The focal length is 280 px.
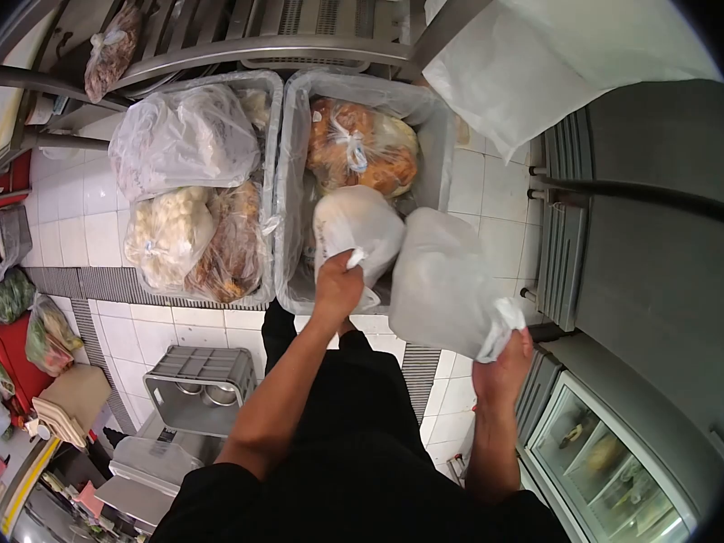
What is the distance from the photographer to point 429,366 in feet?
4.73

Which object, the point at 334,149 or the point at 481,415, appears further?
the point at 334,149

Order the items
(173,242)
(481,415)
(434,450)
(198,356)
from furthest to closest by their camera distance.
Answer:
(434,450)
(198,356)
(173,242)
(481,415)

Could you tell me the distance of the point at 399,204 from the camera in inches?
32.30

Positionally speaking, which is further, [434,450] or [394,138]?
[434,450]

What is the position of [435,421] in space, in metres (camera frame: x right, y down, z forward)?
(0.492, 0.966, 1.578)

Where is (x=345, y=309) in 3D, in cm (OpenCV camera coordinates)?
(-2.3, 5.3, 38.3)

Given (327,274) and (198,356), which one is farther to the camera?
(198,356)

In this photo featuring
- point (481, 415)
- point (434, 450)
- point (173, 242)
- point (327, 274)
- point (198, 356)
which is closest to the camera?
point (481, 415)

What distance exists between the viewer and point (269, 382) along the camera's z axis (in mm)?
350

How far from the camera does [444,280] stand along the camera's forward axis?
359 mm

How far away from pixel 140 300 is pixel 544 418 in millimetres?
2159

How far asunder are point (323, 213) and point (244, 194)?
0.587 ft

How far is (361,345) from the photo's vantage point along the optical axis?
100.0 centimetres

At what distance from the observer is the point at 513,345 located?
10.71 inches

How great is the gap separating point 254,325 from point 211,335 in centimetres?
25.5

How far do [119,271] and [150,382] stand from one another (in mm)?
621

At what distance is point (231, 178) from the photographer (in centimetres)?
49.6

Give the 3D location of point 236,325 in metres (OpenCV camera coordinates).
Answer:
(-0.608, 0.262, 1.242)

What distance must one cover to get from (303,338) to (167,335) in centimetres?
130.3

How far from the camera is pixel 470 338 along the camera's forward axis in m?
0.32

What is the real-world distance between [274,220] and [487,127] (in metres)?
0.47

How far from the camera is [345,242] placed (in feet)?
1.57
